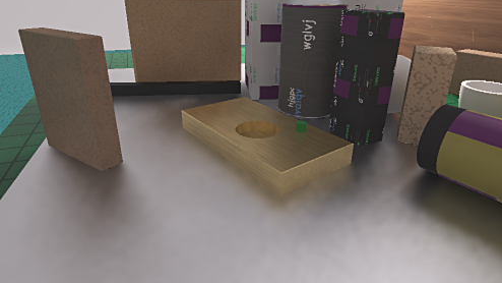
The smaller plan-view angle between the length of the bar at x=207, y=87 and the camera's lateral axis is 6 degrees.
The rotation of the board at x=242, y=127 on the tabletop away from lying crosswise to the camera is 53 degrees.
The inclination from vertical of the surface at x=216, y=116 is 90 degrees.
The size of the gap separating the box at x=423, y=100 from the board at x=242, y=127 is 6.9 cm.
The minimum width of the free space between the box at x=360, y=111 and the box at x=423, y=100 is 1.4 cm.
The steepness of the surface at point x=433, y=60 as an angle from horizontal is 90 degrees.
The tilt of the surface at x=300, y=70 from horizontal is 90 degrees.
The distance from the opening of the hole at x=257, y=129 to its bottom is 1.0 cm.
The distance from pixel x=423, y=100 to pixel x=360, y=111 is 5.5 cm.
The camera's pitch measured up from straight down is 65 degrees.
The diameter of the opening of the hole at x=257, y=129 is 3.9 cm.
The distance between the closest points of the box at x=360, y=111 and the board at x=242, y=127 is 3.2 cm.
